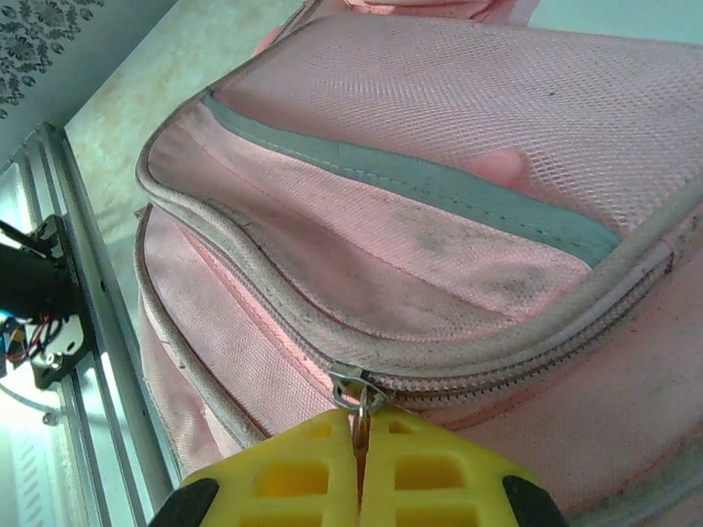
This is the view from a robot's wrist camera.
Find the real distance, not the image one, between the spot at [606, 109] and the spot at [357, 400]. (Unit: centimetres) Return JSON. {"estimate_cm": 10.9}
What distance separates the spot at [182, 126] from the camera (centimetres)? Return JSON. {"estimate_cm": 20.4}
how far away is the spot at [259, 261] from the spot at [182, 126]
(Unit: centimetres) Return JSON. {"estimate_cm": 11.6}
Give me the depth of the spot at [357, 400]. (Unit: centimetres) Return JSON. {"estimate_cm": 9.1}
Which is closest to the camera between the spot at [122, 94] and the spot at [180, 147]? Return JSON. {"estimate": "spot at [180, 147]"}
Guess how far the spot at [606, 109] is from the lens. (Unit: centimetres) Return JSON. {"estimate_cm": 12.4}
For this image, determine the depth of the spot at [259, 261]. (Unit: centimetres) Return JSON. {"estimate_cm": 12.5}
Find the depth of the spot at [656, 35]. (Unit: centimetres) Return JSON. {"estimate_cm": 24.1}
